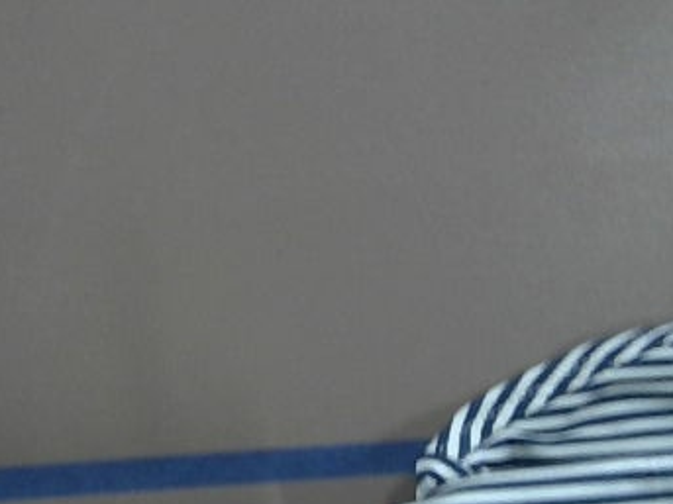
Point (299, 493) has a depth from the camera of 259mm.
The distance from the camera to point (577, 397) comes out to 266mm.
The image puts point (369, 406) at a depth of 269mm.
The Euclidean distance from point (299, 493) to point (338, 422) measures 24mm.
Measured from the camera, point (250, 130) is 298mm away.
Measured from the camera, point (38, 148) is 292mm away.
